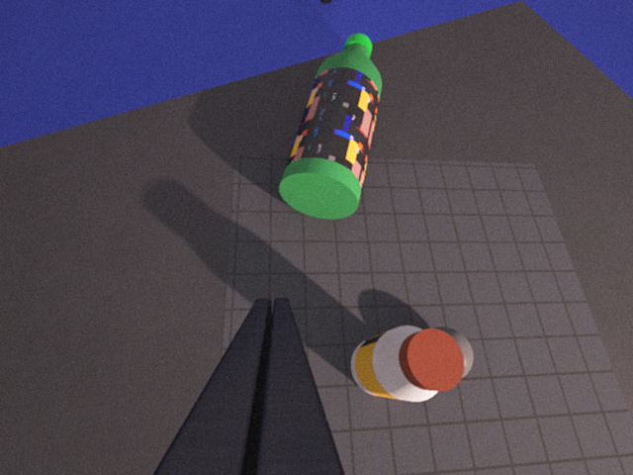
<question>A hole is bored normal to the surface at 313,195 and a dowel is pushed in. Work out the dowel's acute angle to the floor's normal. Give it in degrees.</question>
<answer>90</answer>
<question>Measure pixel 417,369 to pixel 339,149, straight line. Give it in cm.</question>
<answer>16.9</answer>
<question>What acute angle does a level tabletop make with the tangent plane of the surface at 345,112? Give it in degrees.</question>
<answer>7</answer>
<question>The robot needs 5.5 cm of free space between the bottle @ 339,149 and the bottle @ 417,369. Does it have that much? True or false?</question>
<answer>True.</answer>
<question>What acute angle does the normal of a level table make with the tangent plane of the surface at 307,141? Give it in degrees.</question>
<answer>52</answer>
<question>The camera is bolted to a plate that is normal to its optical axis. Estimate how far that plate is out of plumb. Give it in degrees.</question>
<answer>65</answer>
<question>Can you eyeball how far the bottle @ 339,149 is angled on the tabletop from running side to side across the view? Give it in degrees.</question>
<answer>77</answer>
